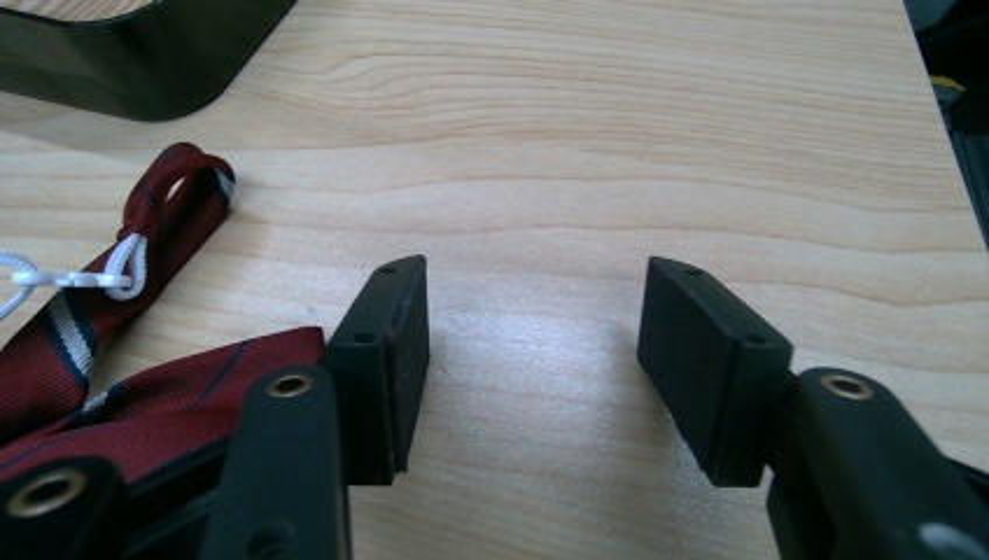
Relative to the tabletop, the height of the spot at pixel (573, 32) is 0.0 inches.
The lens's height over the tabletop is 4.1 inches.
